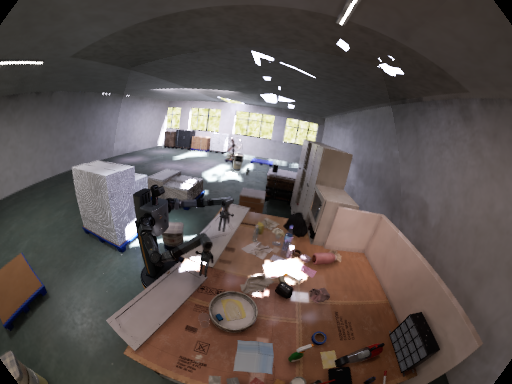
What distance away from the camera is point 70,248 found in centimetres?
190.2

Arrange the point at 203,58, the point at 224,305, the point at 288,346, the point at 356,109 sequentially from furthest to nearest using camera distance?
the point at 356,109, the point at 203,58, the point at 224,305, the point at 288,346

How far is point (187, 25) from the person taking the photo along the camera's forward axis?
1.63 m

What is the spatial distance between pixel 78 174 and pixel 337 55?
4450 mm

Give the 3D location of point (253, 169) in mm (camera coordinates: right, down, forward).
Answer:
(-118, -1059, 8619)

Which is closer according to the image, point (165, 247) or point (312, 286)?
point (312, 286)

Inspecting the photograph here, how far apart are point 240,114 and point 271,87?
872.7 centimetres

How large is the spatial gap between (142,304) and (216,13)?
2.97 metres

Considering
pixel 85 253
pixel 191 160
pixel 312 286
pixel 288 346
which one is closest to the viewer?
pixel 288 346

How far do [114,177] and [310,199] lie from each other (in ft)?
9.53

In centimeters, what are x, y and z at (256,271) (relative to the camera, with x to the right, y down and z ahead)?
(0.5, 75.7, 164.2)

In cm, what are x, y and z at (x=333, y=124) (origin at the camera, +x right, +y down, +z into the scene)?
(419.4, -365.3, 890.5)

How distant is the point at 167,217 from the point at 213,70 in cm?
406.8

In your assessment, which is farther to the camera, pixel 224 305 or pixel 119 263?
pixel 119 263

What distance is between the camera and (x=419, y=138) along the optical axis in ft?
8.29

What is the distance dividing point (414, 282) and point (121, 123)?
1193.5 centimetres

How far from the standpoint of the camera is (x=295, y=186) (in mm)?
4681

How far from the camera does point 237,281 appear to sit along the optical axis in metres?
1.49

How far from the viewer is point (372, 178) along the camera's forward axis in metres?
4.45

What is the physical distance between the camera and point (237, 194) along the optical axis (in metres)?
5.41

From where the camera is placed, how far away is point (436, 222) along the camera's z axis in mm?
1927

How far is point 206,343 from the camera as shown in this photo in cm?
88.5
